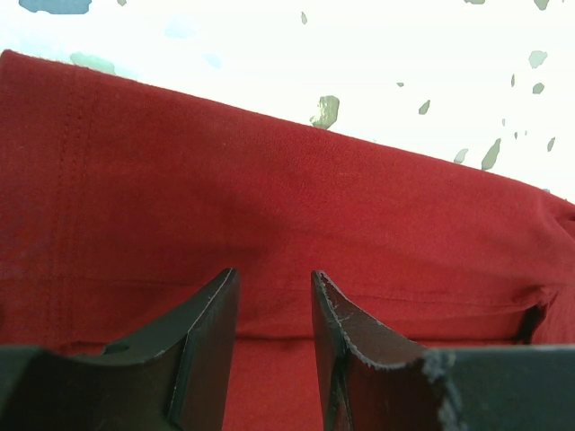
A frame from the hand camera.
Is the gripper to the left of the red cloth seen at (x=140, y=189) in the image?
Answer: No.
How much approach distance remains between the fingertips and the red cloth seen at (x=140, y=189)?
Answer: 0.7 inches.
